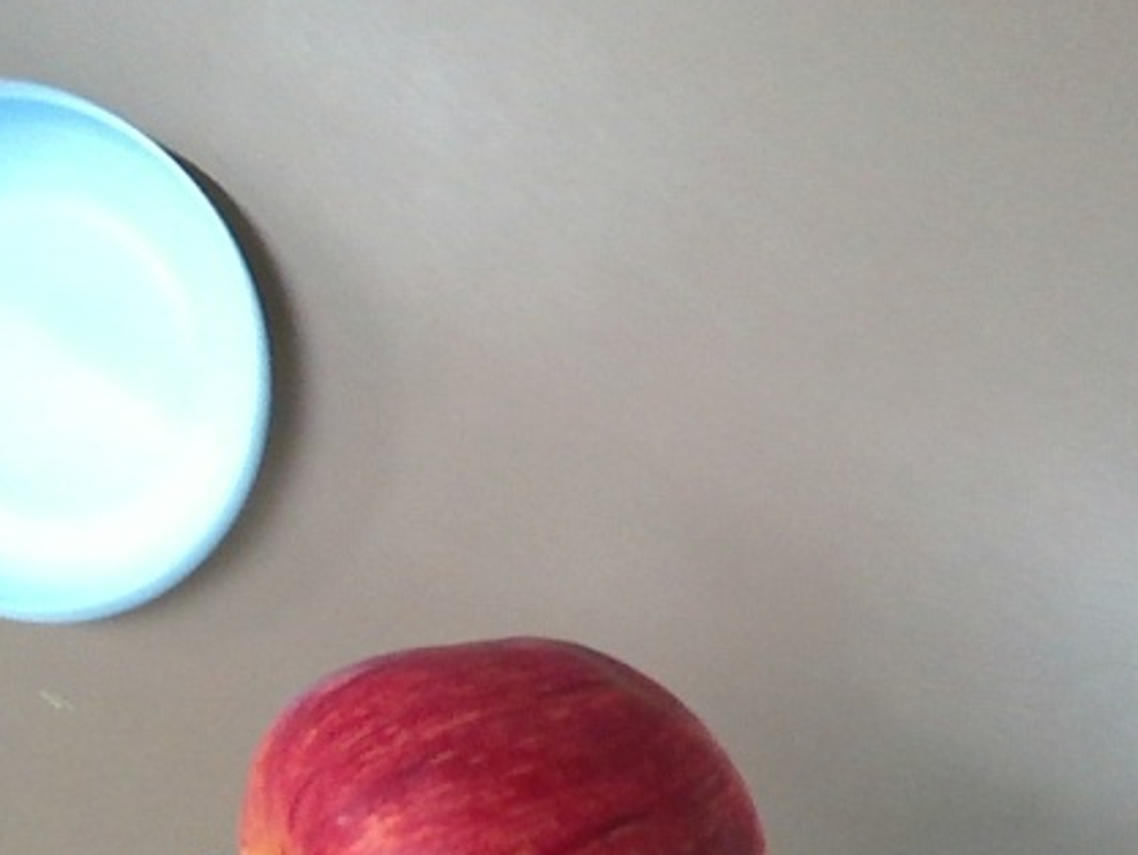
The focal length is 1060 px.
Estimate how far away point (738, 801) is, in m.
0.14
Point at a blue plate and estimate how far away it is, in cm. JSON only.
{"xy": [20, 329], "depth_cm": 41.8}
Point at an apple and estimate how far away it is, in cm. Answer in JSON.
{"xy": [506, 845], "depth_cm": 11.6}
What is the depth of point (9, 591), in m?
0.43
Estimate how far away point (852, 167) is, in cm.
37.7
